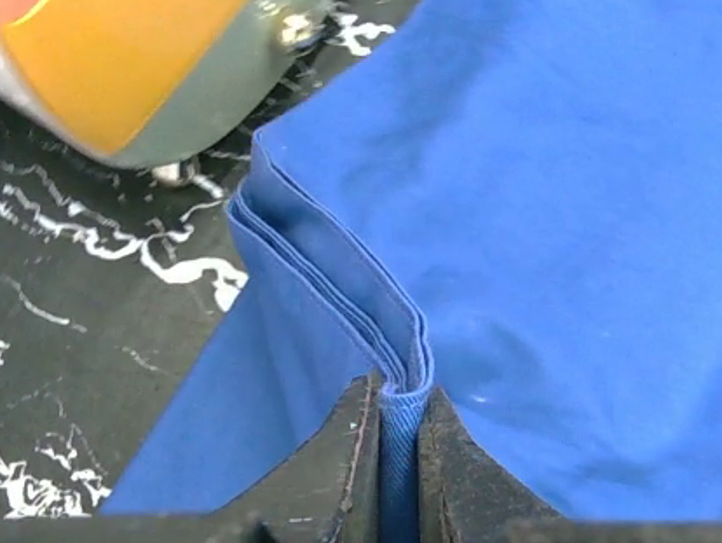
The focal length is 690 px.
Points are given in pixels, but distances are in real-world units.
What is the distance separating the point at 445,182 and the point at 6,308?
9.23 inches

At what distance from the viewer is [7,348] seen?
0.357 m

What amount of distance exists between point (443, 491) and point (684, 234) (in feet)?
0.956

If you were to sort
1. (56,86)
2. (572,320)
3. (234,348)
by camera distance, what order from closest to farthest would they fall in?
(56,86)
(572,320)
(234,348)

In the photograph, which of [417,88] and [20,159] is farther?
[20,159]

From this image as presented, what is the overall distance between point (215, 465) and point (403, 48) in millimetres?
234

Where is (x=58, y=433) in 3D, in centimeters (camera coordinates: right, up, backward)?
(-15.0, -8.1, -34.4)

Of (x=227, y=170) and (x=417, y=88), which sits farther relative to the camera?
(x=227, y=170)

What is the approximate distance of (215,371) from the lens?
1.135ft

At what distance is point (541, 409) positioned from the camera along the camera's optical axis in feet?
1.048

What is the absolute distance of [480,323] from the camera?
1.053 ft

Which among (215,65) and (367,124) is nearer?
(215,65)

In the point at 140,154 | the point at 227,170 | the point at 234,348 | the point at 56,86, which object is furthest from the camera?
the point at 227,170

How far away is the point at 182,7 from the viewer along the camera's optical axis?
26.7cm

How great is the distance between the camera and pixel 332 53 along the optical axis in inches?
16.02

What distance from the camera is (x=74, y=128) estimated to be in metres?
0.256

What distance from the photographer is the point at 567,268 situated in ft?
1.085

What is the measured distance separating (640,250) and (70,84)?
0.848ft

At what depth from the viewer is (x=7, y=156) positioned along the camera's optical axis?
38.9 cm

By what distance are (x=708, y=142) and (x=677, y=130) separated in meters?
0.017

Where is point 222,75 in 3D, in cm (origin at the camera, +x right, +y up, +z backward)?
(-6.2, 8.8, -32.1)

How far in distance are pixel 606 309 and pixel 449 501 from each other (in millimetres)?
270

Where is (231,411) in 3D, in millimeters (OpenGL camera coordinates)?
(-64, -69, -340)
